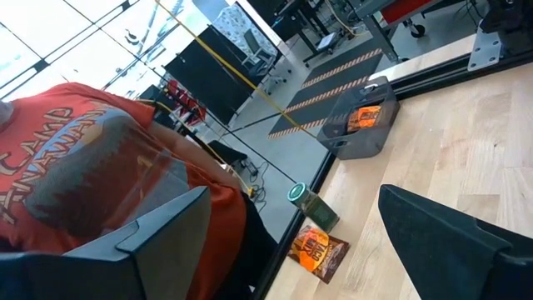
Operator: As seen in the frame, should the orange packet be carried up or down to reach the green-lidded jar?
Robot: up
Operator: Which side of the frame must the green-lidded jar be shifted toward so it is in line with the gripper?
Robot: left
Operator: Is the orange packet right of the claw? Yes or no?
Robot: Yes
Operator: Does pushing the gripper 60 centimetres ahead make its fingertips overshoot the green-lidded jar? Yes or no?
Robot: Yes
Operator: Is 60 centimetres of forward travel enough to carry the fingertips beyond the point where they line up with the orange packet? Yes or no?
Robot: Yes
